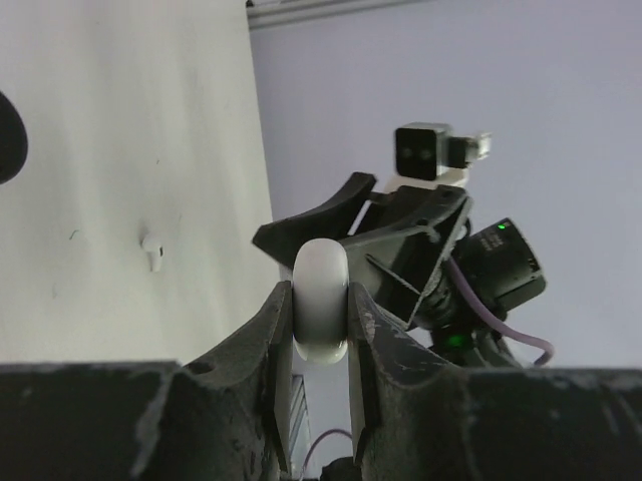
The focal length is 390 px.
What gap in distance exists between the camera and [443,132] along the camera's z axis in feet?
0.966

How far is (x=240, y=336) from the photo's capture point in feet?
0.307

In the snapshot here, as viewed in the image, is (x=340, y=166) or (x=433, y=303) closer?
(x=433, y=303)

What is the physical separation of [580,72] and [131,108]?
0.759m

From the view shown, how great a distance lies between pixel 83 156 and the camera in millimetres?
248

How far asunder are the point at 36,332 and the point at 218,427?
0.669ft

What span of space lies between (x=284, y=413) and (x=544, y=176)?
0.770m

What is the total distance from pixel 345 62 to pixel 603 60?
0.466 meters

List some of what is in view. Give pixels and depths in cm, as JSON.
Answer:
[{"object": "white charging case", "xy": [321, 302], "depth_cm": 13.5}]

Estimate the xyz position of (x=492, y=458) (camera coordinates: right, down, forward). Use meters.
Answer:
(0.015, 0.019, 0.034)

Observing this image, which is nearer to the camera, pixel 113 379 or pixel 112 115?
pixel 113 379

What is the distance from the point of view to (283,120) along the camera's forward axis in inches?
30.42

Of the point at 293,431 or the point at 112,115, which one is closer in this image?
the point at 112,115

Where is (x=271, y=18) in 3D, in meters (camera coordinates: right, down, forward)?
(-0.107, -0.421, 0.739)

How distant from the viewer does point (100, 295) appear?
250 millimetres

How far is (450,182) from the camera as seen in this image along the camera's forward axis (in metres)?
0.304

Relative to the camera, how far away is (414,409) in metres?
0.049

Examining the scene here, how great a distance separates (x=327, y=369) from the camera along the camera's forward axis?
2.739 feet
